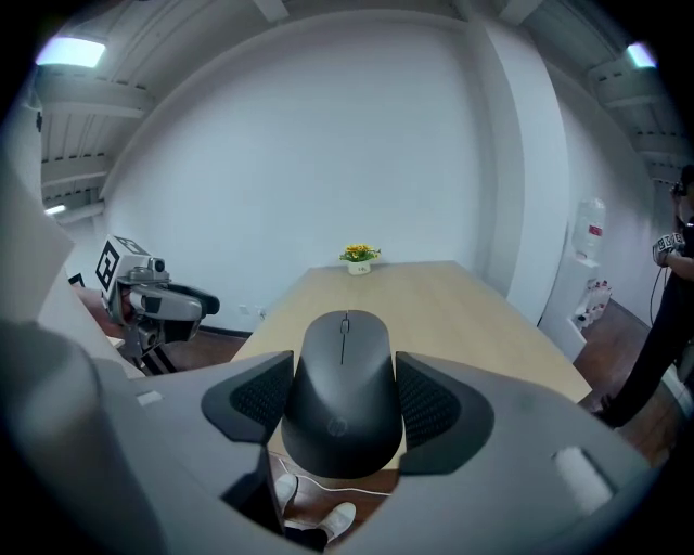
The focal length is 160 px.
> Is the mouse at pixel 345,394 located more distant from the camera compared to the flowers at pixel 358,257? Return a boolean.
False
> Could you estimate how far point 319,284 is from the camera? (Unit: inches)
Estimated at 34.3 inches.
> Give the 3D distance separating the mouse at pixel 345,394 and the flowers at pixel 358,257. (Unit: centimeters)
Roughly 82.0 centimeters.
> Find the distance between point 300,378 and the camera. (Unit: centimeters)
Around 8.2 centimeters.
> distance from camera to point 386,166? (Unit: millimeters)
The camera is 832 millimeters from point 386,166.
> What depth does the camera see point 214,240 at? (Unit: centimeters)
Maybe 112.6 centimeters.
